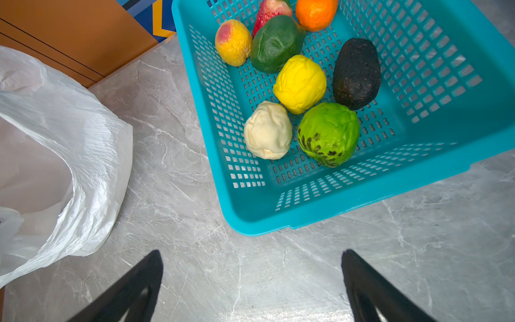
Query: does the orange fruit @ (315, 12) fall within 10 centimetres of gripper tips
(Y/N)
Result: N
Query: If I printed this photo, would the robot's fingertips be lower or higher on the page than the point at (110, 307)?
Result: higher
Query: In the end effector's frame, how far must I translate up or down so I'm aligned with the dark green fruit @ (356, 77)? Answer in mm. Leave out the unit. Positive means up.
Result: +72
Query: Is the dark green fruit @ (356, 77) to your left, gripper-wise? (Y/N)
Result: N
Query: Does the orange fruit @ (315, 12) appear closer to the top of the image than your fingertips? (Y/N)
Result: Y
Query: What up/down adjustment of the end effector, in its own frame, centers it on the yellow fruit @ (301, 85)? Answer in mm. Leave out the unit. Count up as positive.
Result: +63
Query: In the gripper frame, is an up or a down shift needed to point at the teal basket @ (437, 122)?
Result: up
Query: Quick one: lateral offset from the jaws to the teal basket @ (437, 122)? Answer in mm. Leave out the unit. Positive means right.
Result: +195
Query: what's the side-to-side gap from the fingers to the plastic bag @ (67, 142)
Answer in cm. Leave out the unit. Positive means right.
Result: -29.1
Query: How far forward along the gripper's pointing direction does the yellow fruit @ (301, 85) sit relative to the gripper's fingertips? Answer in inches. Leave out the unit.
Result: 7.0
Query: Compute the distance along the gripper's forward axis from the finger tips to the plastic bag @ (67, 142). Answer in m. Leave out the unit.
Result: 0.196
